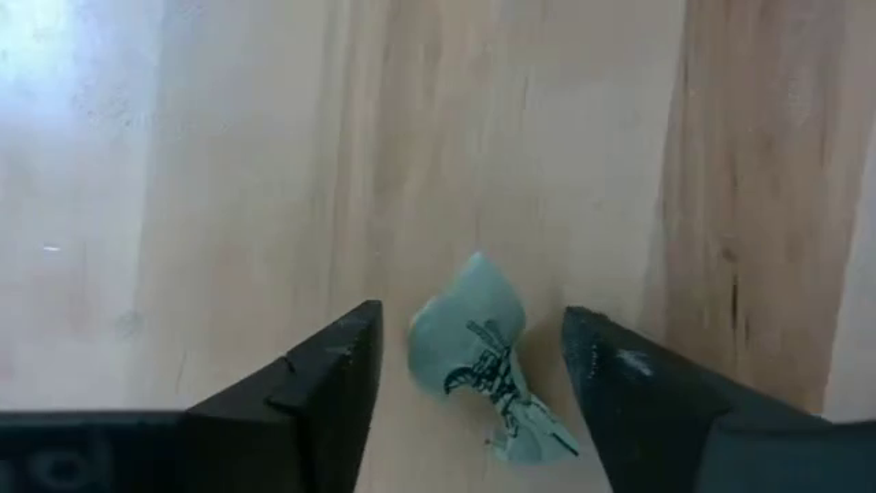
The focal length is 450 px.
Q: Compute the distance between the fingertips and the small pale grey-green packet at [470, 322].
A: around 1.0 cm
